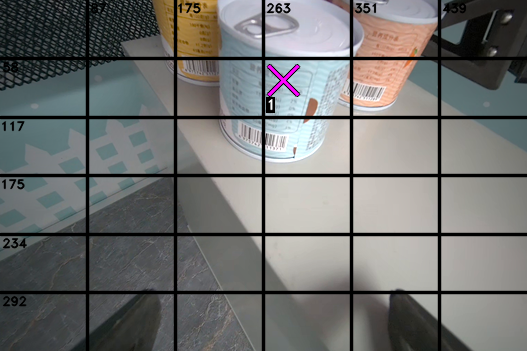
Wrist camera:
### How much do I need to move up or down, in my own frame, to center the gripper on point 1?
Up 7.5 centimeters.

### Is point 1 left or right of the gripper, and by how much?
Right 0.7 centimeters.

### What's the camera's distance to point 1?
~10.6 centimeters.

